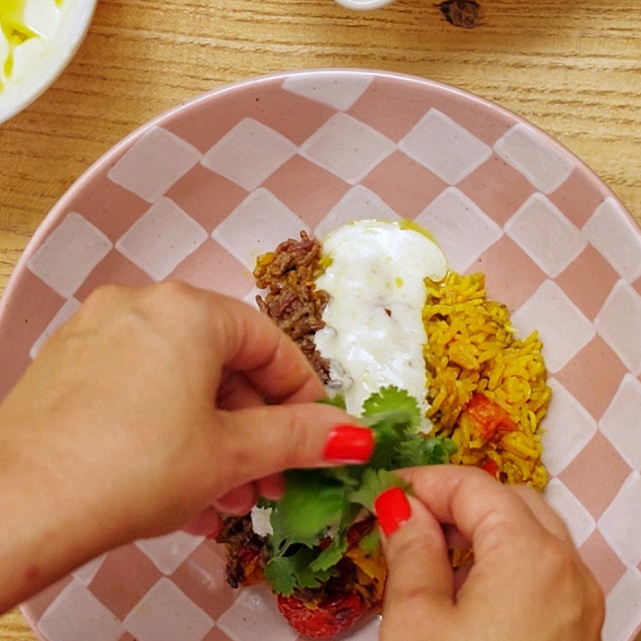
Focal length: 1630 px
[request] the white yogurt sauce @ [378, 307], width
(Unit: millimetres) A rough figure will do. Number only.
[reply] 37
[request] How long is the green herb sprig in reality, in millimetres? A rough figure will do. Number only.
[reply] 80
[request] How far back from the lens is the blistered red tomato @ [324, 613], in millimetres? A rough figure will do. Number only.
[reply] 602
[request] what depth is the white yogurt sauce @ [378, 307] at
(Unit: millimetres) A rough figure will do. Number only.
[reply] 621
[request] What is the true length of the blistered red tomato @ [324, 613], not its size in pixels, in millimetres? A rough figure will do. Number only.
[reply] 33
[request] distance camera the green herb sprig
(Unit: millimetres) A rough figure will do. Number only.
[reply] 543
